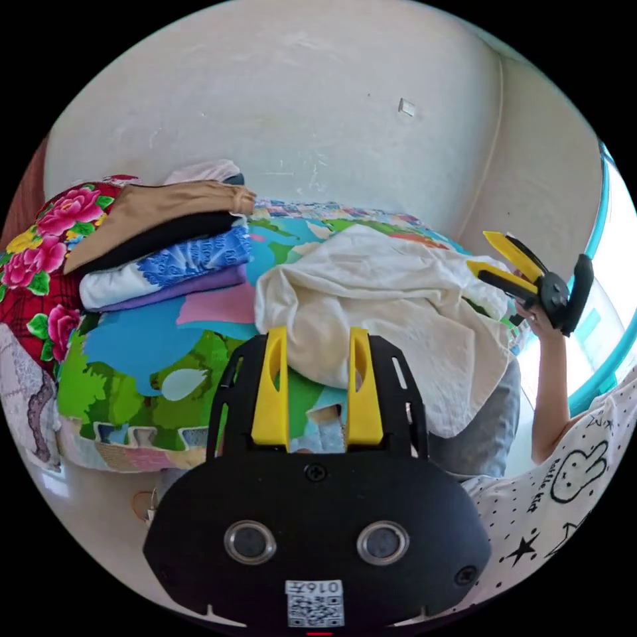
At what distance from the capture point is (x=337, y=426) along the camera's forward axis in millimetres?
244

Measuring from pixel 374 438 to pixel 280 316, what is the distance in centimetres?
23.8

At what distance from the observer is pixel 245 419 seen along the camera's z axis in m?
0.065

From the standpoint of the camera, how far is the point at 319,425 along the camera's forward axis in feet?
0.783

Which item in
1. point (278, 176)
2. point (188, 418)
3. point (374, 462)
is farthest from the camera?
point (278, 176)

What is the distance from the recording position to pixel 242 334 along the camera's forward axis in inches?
11.73

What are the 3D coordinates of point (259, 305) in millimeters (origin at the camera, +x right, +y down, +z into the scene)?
(-96, -30, 281)

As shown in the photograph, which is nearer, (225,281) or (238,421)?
(238,421)

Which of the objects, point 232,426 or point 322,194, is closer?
point 232,426

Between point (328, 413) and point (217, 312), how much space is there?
26.2 centimetres

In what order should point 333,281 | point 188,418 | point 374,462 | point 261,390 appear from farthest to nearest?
point 333,281
point 188,418
point 261,390
point 374,462

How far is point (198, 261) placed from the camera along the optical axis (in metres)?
0.280

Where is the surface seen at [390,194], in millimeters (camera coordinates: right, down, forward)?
(481, -898, 1049)

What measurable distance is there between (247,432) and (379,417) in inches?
2.03

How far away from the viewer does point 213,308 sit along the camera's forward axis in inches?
12.87

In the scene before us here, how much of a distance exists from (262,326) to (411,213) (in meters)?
1.438

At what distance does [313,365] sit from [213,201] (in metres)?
0.350

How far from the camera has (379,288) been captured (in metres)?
0.324

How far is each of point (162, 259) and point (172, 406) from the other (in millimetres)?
250

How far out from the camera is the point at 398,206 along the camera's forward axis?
1113 mm

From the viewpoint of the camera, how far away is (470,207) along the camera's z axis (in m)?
1.141

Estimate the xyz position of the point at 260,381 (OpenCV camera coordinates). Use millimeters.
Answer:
(-28, 26, 81)

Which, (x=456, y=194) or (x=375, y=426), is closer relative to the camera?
(x=375, y=426)
